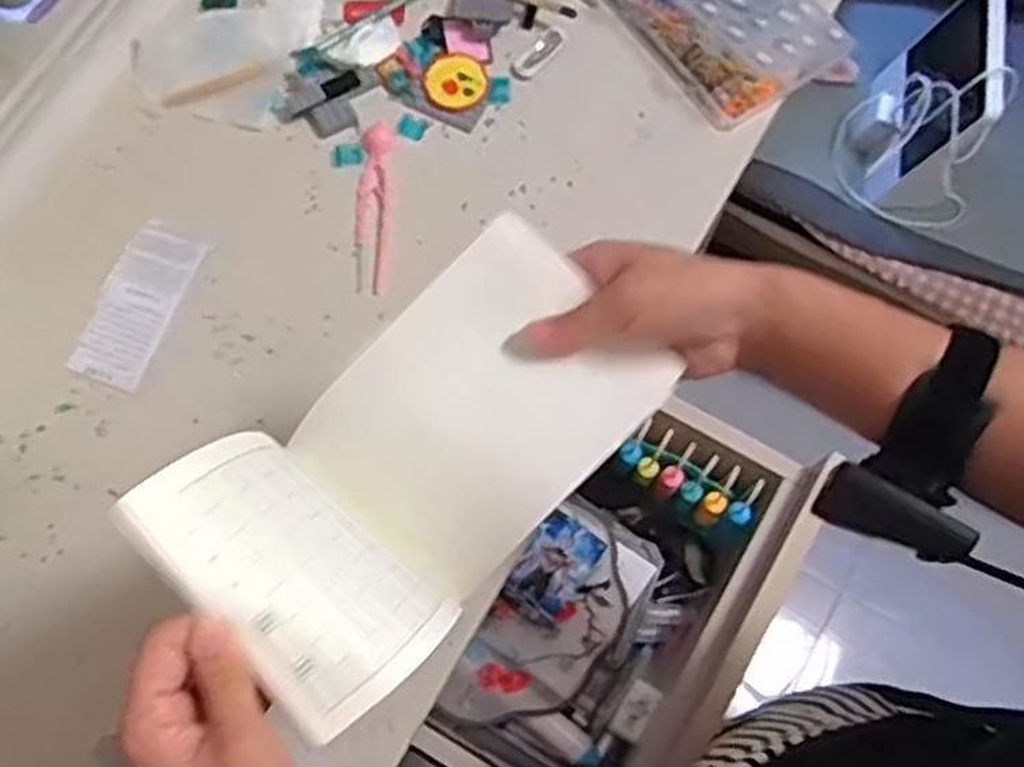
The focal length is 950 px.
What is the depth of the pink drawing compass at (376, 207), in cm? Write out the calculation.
Endpoints: (378, 121), (371, 294)
Physical span: about 13.7 cm
Span in pixels = sqrt((378 - 371)^2 + (294 - 121)^2) = 173 px
Depth = focal length * physical span / span in pixels = 950 * 13.7 / 173 = 75.2 cm
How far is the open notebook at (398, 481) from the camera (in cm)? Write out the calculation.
Endpoints: (201, 611), (580, 274)
Physical span: about 24.2 cm
Span in pixels = sqrt((580 - 201)^2 + (611 - 274)^2) = 507 px
Depth = focal length * physical span / span in pixels = 950 * 24.2 / 507 = 45.3 cm
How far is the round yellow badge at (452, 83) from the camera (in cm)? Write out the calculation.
Endpoints: (421, 83), (490, 83)
Physical span: about 5.7 cm
Span in pixels = 490 - 421 = 69 px
Depth = focal length * physical span / span in pixels = 950 * 5.7 / 69 = 78.5 cm
